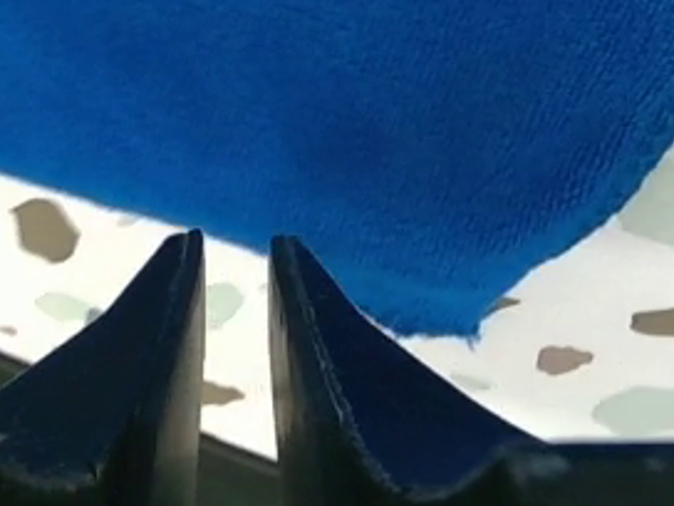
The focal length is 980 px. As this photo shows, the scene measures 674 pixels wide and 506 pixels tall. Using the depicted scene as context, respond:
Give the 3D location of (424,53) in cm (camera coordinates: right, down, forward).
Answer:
(1.3, -3.0, 14.7)

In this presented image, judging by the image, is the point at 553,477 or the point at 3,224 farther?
the point at 3,224

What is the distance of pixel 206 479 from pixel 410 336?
8.5 cm

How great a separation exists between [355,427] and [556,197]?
92mm

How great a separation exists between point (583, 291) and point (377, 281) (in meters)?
0.04

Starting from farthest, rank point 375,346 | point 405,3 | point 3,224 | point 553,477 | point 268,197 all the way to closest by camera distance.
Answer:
point 3,224 → point 268,197 → point 405,3 → point 375,346 → point 553,477

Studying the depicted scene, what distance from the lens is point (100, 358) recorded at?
0.310ft

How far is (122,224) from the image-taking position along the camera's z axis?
0.639 feet

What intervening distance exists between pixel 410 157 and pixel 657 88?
0.04 m

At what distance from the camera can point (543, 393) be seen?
210mm

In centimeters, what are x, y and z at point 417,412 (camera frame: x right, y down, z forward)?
(0.6, 1.3, 8.3)

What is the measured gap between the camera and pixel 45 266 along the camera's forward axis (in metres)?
0.21

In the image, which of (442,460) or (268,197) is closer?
(442,460)

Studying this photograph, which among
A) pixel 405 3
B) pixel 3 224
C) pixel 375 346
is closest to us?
pixel 375 346

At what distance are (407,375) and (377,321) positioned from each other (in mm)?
102

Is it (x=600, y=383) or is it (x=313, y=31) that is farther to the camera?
(x=600, y=383)

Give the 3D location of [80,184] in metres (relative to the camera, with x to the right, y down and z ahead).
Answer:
(-0.050, -0.013, 0.184)

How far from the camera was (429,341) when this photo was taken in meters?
0.20

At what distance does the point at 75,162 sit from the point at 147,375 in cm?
9.9

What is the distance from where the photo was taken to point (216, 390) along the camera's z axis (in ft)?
0.76

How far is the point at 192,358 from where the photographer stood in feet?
0.38

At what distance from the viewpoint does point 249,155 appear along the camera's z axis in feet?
0.55

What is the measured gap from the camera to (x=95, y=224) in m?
0.20
